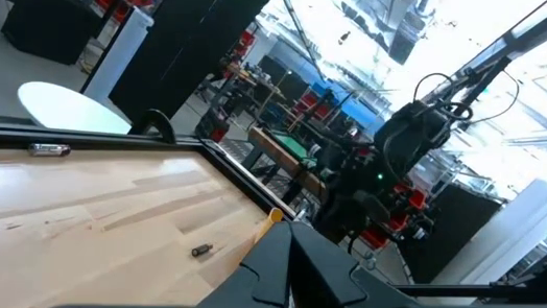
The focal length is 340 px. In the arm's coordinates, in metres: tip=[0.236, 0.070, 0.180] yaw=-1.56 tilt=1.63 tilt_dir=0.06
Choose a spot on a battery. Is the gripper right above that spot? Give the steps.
Battery: at (40, 149)
Going straight down, the gripper lands: below the image
Error right in the image ~ -0.203 m
Error up in the image ~ 0.287 m
Image right, in the arm's axes = (cos(yaw), sin(yaw)) = (cos(-1.56), sin(-1.56)) = (0.011, -1.000)
Image up, in the arm's axes = (-sin(yaw), cos(yaw)) = (1.000, 0.011)
Move = error right * image right + error up * image up = -0.203 * (0.011, -1.000) + 0.287 * (1.000, 0.011) = (0.285, 0.206) m
Goal = tip + move = (0.236, 0.070) + (0.285, 0.206) = (0.521, 0.276) m
Distance to move = sqrt(0.285**2 + 0.206**2) = 0.352 m
Lined up (within 0.02 m)? 0.352 >= 0.02, so no
